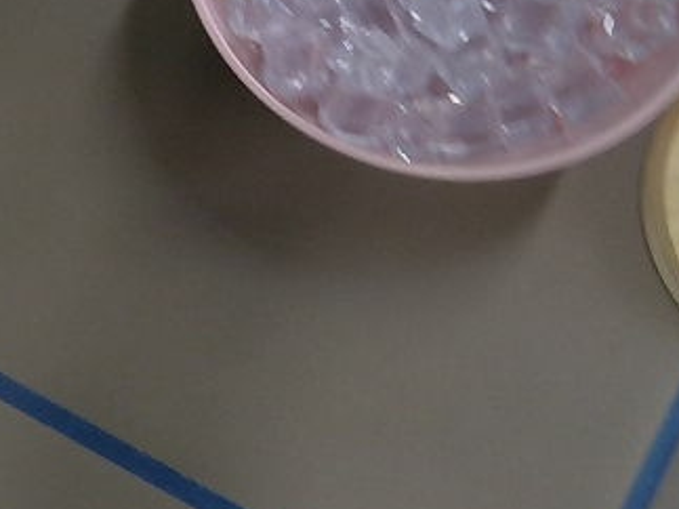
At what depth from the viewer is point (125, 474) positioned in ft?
1.33

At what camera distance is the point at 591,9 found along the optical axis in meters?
0.38

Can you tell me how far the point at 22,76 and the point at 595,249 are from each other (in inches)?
10.28

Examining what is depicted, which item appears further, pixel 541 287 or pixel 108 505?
pixel 541 287

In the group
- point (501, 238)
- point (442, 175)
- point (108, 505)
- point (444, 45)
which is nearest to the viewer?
point (442, 175)

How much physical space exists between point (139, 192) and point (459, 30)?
150 millimetres

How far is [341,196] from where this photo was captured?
1.395 feet

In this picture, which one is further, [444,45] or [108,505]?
[108,505]

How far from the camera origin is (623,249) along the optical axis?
43.8 cm

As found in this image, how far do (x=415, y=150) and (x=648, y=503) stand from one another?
18.1cm

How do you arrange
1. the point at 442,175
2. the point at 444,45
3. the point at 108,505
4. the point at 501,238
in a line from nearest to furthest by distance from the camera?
1. the point at 442,175
2. the point at 444,45
3. the point at 108,505
4. the point at 501,238

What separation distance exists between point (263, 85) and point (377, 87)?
44mm

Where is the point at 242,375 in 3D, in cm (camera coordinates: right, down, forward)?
(-4.1, 5.1, 41.5)

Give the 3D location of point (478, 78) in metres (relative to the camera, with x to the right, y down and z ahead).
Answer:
(0.053, -0.068, 0.381)

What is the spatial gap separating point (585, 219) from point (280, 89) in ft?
0.50

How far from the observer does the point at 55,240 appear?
41.0 centimetres

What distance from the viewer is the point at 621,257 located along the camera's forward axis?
1.434ft

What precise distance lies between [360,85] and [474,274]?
0.340 feet

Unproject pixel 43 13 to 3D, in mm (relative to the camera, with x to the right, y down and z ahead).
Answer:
(-132, -107, 416)

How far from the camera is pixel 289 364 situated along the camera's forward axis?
41.8 cm

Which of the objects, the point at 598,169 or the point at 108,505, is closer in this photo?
the point at 108,505

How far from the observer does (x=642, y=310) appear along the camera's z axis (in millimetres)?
436

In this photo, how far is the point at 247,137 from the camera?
0.42 metres
